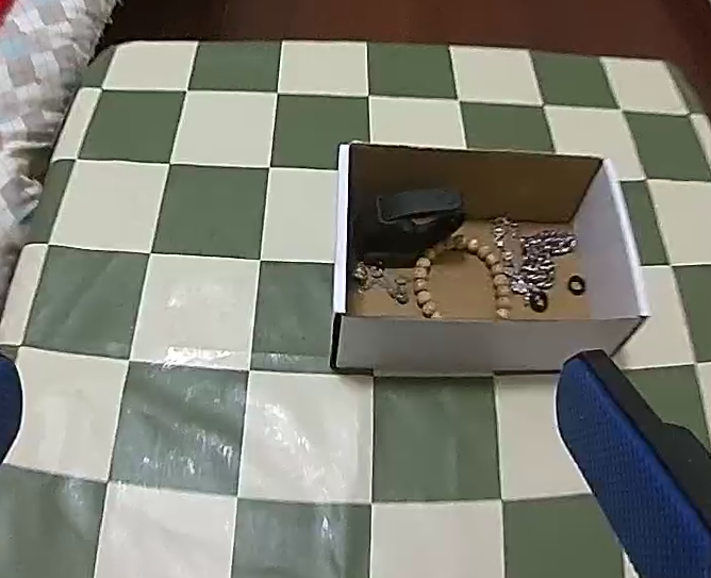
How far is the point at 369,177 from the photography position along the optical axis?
0.421 meters

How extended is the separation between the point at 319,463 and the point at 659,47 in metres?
1.332

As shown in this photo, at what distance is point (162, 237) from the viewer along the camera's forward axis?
439mm

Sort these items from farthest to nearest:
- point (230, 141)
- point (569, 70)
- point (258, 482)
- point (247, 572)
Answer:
point (569, 70) → point (230, 141) → point (258, 482) → point (247, 572)

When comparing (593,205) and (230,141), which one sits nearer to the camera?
(593,205)

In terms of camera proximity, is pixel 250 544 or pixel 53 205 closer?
pixel 250 544

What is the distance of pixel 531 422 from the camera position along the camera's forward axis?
39.3 cm

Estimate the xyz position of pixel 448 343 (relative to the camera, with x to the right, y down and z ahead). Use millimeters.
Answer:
(53, 31, 367)

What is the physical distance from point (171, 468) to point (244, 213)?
0.613 ft

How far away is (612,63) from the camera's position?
0.566 m

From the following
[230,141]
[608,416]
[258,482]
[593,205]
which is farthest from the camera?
[230,141]

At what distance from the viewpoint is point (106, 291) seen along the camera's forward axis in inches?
16.29

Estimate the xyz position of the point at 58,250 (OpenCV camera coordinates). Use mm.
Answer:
(-208, -21, 425)

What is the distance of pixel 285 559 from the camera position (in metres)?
0.343

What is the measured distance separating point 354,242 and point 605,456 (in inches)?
13.28

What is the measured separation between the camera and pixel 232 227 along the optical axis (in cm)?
44.7

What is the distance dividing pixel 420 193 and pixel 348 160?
0.168 ft

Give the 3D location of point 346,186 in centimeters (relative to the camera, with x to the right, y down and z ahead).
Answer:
(-0.5, -6.0, 38.2)

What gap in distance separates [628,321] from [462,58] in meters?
0.304

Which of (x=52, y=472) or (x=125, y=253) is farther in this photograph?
(x=125, y=253)

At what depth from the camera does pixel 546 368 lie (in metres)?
0.404

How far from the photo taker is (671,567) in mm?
80

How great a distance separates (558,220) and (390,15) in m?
0.962
